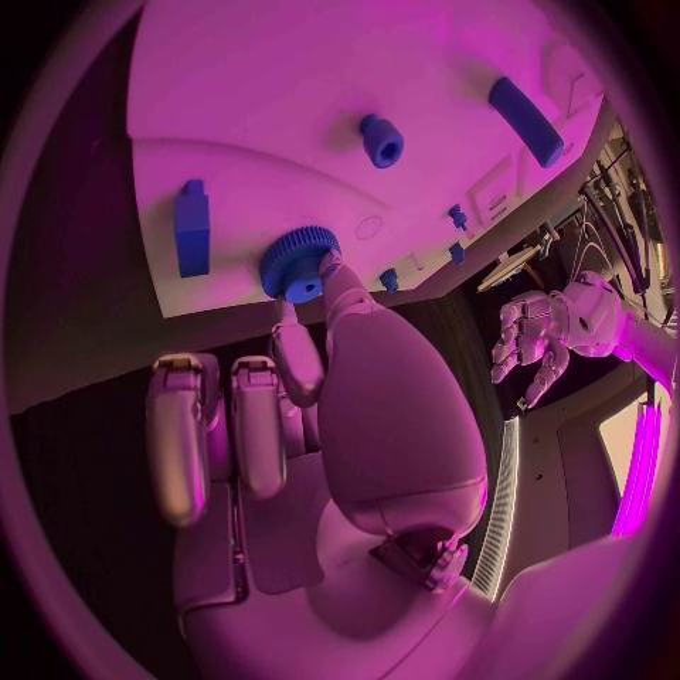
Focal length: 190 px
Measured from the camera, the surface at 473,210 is 16 centimeters away.
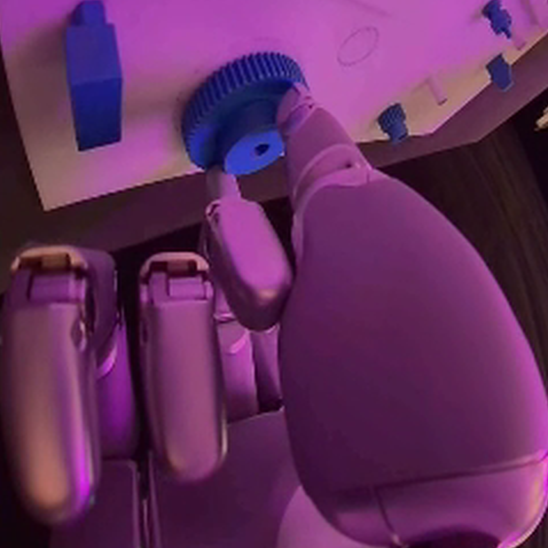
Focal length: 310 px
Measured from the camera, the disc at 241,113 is 12 centimeters away.
